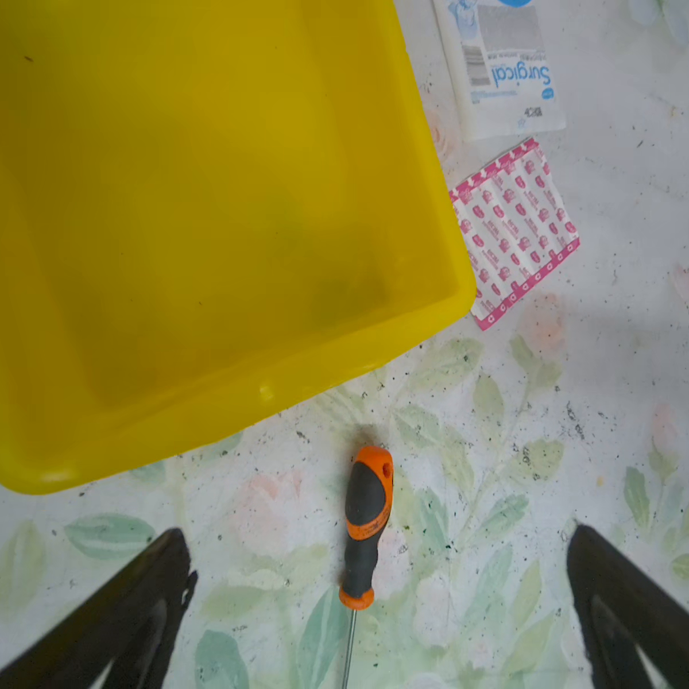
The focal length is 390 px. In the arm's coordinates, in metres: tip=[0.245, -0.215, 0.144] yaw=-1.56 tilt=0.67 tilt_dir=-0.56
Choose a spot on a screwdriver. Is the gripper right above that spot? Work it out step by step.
Screwdriver: at (369, 498)
Going straight down, the gripper lands at: (286, 452)
Offset right in the picture ~ 0.040 m
Offset up in the picture ~ -0.022 m
Picture right, in the arm's axes = (cos(yaw), sin(yaw)) = (cos(-1.56), sin(-1.56)) = (0.011, -1.000)
Picture up, in the arm's axes = (-sin(yaw), cos(yaw)) = (1.000, 0.011)
Move = offset right * picture right + offset up * picture up = 0.040 * (0.011, -1.000) + (-0.022) * (1.000, 0.011) = (-0.022, -0.040) m
Target = tip + move = (0.245, -0.215) + (-0.022, -0.040) = (0.223, -0.255) m
Length of the move = sqrt((-0.022)**2 + (-0.040)**2) = 0.046 m
Lined up (within 0.02 m)? 0.046 >= 0.02, so no
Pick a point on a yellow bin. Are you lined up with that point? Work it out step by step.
Yellow bin: at (166, 194)
Going straight down, the gripper lands at: (286, 452)
Offset right in the picture ~ -0.061 m
Offset up in the picture ~ 0.123 m
Picture right, in the arm's axes = (cos(yaw), sin(yaw)) = (cos(-1.56), sin(-1.56)) = (0.011, -1.000)
Picture up, in the arm's axes = (-sin(yaw), cos(yaw)) = (1.000, 0.011)
Move = offset right * picture right + offset up * picture up = -0.061 * (0.011, -1.000) + 0.123 * (1.000, 0.011) = (0.122, 0.062) m
Target = tip + move = (0.245, -0.215) + (0.122, 0.062) = (0.367, -0.153) m
Length of the move = sqrt(0.122**2 + 0.062**2) = 0.137 m
Lined up (within 0.02 m)? 0.137 >= 0.02, so no
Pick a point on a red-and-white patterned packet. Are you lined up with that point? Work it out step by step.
Red-and-white patterned packet: at (507, 202)
Going straight down, the gripper lands at: (286, 452)
Offset right in the picture ~ 0.152 m
Offset up in the picture ~ 0.152 m
Picture right, in the arm's axes = (cos(yaw), sin(yaw)) = (cos(-1.56), sin(-1.56)) = (0.011, -1.000)
Picture up, in the arm's axes = (-sin(yaw), cos(yaw)) = (1.000, 0.011)
Move = offset right * picture right + offset up * picture up = 0.152 * (0.011, -1.000) + 0.152 * (1.000, 0.011) = (0.154, -0.150) m
Target = tip + move = (0.245, -0.215) + (0.154, -0.150) = (0.399, -0.365) m
Length of the move = sqrt(0.154**2 + (-0.150)**2) = 0.215 m
Lined up (within 0.02 m)? 0.215 >= 0.02, so no
